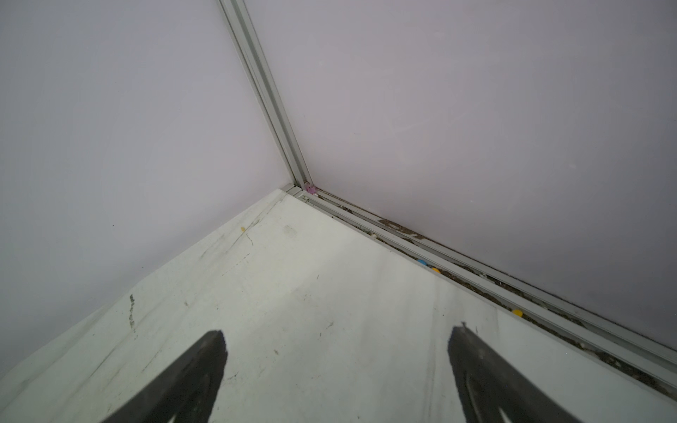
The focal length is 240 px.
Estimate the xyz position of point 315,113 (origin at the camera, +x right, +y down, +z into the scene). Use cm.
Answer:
(-3.6, -14.5, 37.2)

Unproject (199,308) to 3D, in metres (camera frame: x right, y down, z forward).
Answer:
(-0.171, 0.111, 0.294)

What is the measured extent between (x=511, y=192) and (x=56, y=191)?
536 mm

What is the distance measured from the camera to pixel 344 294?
25.3 centimetres

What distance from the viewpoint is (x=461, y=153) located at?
0.232m

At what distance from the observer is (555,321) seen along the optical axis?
0.200 metres

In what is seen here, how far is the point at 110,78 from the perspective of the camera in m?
0.308

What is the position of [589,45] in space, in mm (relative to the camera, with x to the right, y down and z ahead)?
(145, -90, 138)

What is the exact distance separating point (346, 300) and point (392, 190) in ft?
0.523

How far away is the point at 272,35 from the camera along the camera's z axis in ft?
1.137

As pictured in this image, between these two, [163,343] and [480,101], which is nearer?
[480,101]

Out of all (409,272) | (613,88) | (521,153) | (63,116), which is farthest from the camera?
(63,116)

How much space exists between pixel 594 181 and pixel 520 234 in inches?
2.89

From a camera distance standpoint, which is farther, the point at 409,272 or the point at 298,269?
the point at 298,269

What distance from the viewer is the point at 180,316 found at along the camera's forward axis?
29.1cm

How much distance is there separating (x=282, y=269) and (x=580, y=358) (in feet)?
0.897

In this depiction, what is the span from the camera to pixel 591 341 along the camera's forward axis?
18.5cm

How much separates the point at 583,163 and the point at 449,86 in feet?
0.360

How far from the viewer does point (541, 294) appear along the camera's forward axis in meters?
0.242

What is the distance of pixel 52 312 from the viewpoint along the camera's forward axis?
13.20 inches

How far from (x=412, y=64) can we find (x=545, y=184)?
0.481 ft

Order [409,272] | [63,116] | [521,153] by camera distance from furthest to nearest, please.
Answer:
[63,116], [409,272], [521,153]

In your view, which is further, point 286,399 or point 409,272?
point 409,272
